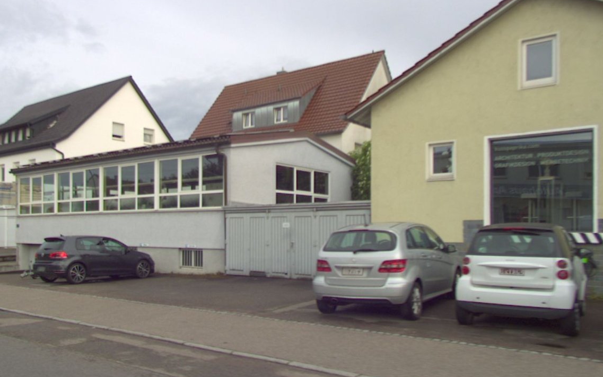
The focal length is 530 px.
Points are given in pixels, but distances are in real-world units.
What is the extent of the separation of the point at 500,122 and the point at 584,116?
154 cm

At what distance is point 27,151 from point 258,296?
27413 mm

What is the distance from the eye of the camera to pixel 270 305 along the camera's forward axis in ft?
35.6

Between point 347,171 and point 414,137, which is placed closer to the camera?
point 414,137

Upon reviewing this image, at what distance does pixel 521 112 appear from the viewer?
40.2ft

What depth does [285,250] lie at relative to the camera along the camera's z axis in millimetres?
15508

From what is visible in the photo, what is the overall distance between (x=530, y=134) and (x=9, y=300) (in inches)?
497

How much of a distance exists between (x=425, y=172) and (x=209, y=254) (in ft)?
25.6

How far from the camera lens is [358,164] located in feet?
79.4

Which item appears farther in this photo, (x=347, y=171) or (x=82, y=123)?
(x=82, y=123)

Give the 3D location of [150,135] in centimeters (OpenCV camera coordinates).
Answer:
(-1134, -388, 3899)

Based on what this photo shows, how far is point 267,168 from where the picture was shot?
1884cm

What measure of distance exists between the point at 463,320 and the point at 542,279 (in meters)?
1.31

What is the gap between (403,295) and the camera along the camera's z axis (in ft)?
28.0

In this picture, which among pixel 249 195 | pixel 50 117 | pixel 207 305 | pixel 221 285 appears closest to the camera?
pixel 207 305

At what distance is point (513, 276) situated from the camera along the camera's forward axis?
8065mm

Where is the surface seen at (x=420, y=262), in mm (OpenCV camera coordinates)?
(1858, 1150, 8700)

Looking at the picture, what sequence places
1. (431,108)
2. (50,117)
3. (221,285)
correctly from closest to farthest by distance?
(431,108), (221,285), (50,117)

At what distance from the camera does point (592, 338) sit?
7.66m

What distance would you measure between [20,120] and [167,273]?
31042mm

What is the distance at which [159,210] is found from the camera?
18959 millimetres

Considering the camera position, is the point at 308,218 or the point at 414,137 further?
the point at 308,218

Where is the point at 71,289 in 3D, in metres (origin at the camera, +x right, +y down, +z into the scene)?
(-6.62, 2.81, 14.43)
